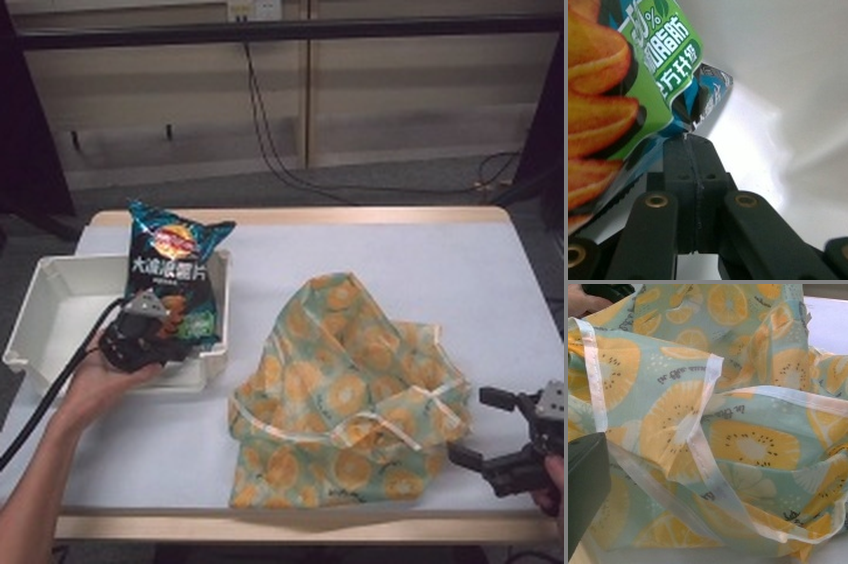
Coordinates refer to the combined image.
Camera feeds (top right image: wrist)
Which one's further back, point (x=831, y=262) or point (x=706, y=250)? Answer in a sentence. My answer is point (x=706, y=250).
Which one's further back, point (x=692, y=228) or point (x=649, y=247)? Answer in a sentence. My answer is point (x=692, y=228).
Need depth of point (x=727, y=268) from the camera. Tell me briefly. Depth: 7.4 cm.
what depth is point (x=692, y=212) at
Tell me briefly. Close to 8.1 cm.
